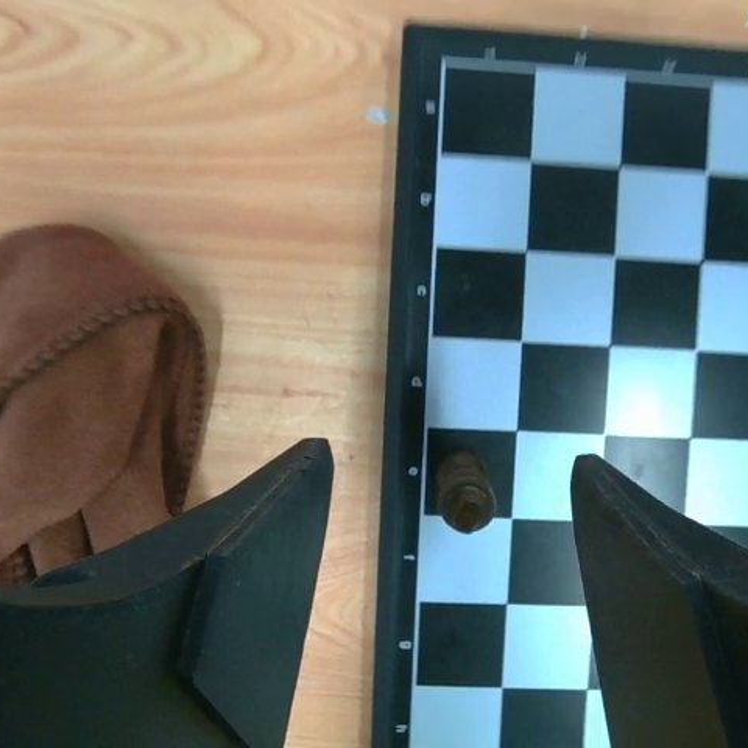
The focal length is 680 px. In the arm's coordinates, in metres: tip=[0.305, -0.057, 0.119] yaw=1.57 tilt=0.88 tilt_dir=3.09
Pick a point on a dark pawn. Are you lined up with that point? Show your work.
Dark pawn: at (466, 499)
Spot straight below the gripper: (439, 436)
Gap right in the image: about 0.007 m
Gap up in the image: about -0.014 m
Image right, in the arm's axes = (cos(yaw), sin(yaw)) = (cos(1.57), sin(1.57)) = (0.001, 1.000)
Image up, in the arm's axes = (-sin(yaw), cos(yaw)) = (-1.000, 0.001)
Move = gap right * image right + gap up * image up = 0.007 * (0.001, 1.000) + (-0.014) * (-1.000, 0.001) = (0.014, 0.007) m
Target = tip + move = (0.305, -0.057) + (0.014, 0.007) = (0.319, -0.050) m
Length of the move = sqrt(0.014^2 + 0.007^2) = 0.016 m
Lined up (within 0.02 m)? 0.016 < 0.02, so yes
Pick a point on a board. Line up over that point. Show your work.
Board: at (700, 276)
Spot straight below the gripper: (439, 436)
Gap right in the image: about 0.092 m
Gap up in the image: about 0.057 m
Image right, in the arm's axes = (cos(yaw), sin(yaw)) = (cos(1.57), sin(1.57)) = (0.001, 1.000)
Image up, in the arm's axes = (-sin(yaw), cos(yaw)) = (-1.000, 0.001)
Move = gap right * image right + gap up * image up = 0.092 * (0.001, 1.000) + 0.057 * (-1.000, 0.001) = (-0.057, 0.092) m
Target = tip + move = (0.305, -0.057) + (-0.057, 0.092) = (0.248, 0.035) m
Length of the move = sqrt((-0.057)^2 + 0.092^2) = 0.108 m
Lined up already (within 0.02 m)? 0.108 >= 0.02, so no
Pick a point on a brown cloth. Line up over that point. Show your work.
Brown cloth: at (21, 458)
Spot straight below the gripper: (439, 436)
Gap right in the image: about -0.127 m
Gap up in the image: about -0.007 m
Image right, in the arm's axes = (cos(yaw), sin(yaw)) = (cos(1.57), sin(1.57)) = (0.001, 1.000)
Image up, in the arm's axes = (-sin(yaw), cos(yaw)) = (-1.000, 0.001)
Move = gap right * image right + gap up * image up = -0.127 * (0.001, 1.000) + (-0.007) * (-1.000, 0.001) = (0.007, -0.127) m
Target = tip + move = (0.305, -0.057) + (0.007, -0.127) = (0.312, -0.184) m
Length of the move = sqrt(0.007^2 + (-0.127)^2) = 0.127 m
Lined up already (within 0.02 m)? 0.127 >= 0.02, so no
